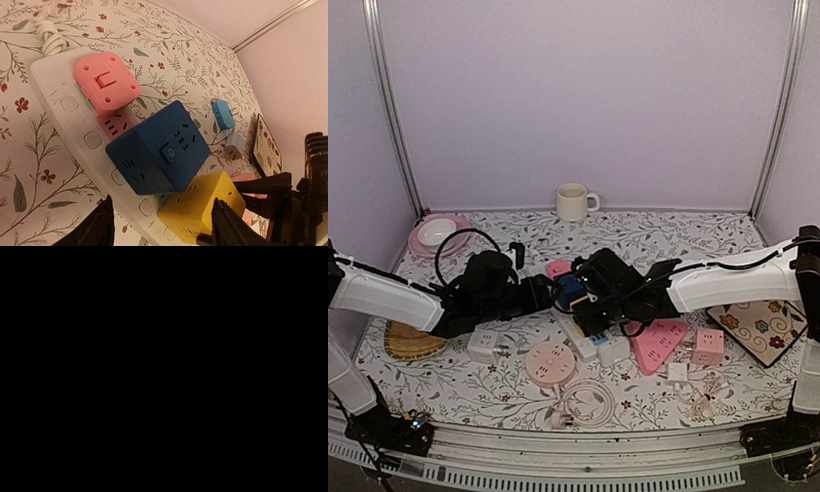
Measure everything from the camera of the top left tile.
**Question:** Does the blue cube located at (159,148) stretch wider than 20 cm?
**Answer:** No.

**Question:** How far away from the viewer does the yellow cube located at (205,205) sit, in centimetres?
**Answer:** 12.8 cm.

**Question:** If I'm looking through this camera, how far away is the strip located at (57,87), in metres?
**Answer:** 0.144 m.

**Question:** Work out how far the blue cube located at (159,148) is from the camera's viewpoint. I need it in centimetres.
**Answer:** 12.0 cm.

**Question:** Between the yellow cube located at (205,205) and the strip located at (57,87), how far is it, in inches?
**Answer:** 6.7 in.

